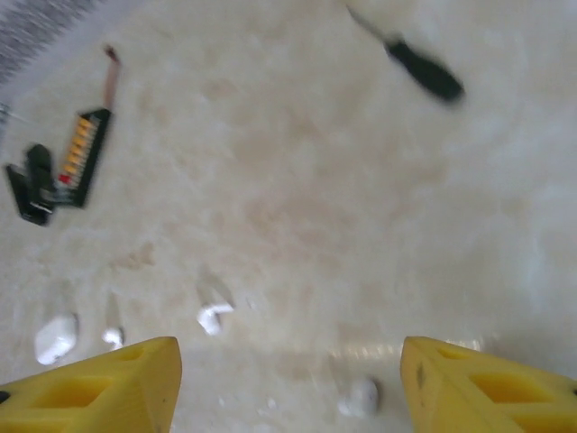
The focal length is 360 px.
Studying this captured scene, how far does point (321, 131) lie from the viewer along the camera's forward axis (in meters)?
0.30

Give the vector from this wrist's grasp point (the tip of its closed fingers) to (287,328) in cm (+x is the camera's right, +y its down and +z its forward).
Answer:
(-0.2, 4.5, 16.9)

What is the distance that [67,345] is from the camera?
38.7 cm

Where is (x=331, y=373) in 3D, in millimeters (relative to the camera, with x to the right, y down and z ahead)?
(28, 102, 235)

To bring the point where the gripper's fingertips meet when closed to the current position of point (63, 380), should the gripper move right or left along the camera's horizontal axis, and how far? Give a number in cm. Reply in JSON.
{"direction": "left", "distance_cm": 4.5}

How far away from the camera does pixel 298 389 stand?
0.802 feet

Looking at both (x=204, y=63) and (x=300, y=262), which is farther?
(x=204, y=63)

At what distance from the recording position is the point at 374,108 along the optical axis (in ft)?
0.90

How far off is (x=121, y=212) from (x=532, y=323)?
41.0 cm

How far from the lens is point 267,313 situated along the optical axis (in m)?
0.28

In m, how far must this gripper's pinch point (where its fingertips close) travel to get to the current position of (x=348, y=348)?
0.15

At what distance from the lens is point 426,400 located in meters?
0.08

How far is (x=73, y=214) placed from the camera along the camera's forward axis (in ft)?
1.59

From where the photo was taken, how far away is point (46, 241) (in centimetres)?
50.6

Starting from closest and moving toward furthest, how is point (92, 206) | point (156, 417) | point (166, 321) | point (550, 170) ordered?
1. point (156, 417)
2. point (550, 170)
3. point (166, 321)
4. point (92, 206)

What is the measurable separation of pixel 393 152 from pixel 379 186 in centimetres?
2.7

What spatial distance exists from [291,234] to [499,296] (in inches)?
5.82

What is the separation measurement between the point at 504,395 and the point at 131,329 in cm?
35.5

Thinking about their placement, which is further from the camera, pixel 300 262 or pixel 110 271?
pixel 110 271

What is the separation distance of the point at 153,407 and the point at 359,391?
0.578ft

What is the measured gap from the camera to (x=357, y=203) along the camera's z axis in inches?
10.27

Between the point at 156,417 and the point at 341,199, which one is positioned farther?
the point at 341,199

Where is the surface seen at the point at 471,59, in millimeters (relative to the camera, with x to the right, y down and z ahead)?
(127, -113, 245)

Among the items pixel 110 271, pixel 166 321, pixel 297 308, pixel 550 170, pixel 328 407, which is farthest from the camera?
pixel 110 271

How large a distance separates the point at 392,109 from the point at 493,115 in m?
0.07

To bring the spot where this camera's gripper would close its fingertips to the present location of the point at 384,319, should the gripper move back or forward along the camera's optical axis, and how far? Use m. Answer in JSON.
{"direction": "forward", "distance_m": 0.134}

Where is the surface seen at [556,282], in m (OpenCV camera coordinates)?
(0.142, 0.033, 0.186)
